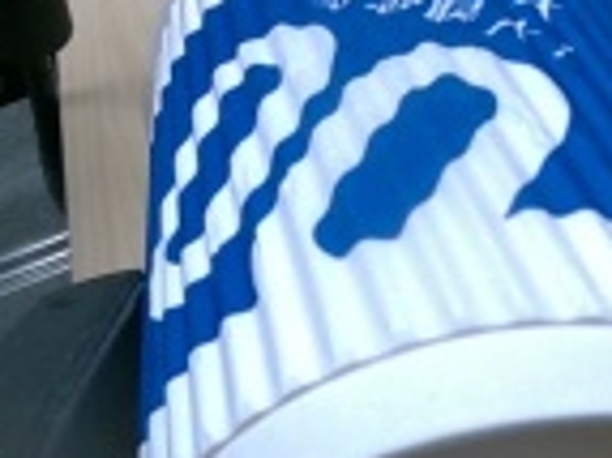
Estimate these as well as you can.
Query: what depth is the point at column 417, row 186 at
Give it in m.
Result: I'd say 0.068 metres.
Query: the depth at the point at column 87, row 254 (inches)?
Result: Somewhere near 11.4 inches.
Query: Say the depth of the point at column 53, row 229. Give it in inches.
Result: Close to 56.0 inches.
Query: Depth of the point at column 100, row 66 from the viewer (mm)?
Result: Its depth is about 376 millimetres.
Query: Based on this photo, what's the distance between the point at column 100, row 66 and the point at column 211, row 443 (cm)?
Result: Somewhere around 33.2 centimetres.
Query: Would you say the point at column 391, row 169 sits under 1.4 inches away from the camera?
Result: No.
